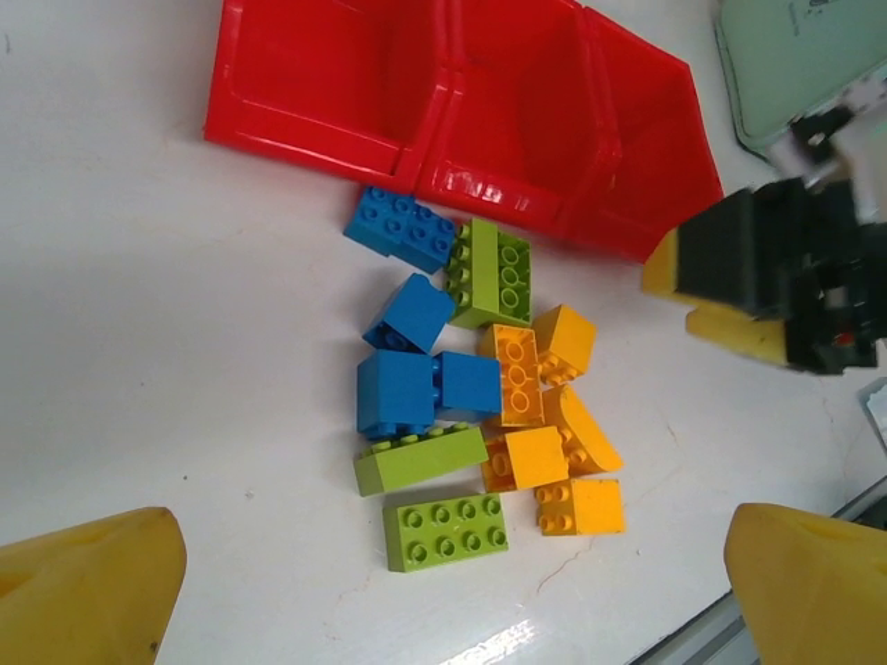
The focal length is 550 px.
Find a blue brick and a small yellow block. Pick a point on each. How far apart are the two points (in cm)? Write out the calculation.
Blue brick: pixel (417, 312), depth: about 30.2 cm
Small yellow block: pixel (574, 506), depth: about 31.2 cm
Offset across the image: about 14.2 cm
Depth offset = 31.2 - 30.2 = 1.0 cm
Straight-line distance = sqrt(offset across the image^2 + depth offset^2) = sqrt(14.2^2 + 1.0^2) = 14.2 cm
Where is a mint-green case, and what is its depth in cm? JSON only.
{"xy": [790, 51], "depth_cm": 59.9}
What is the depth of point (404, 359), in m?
0.288
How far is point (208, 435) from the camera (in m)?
0.260
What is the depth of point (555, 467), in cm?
31.4
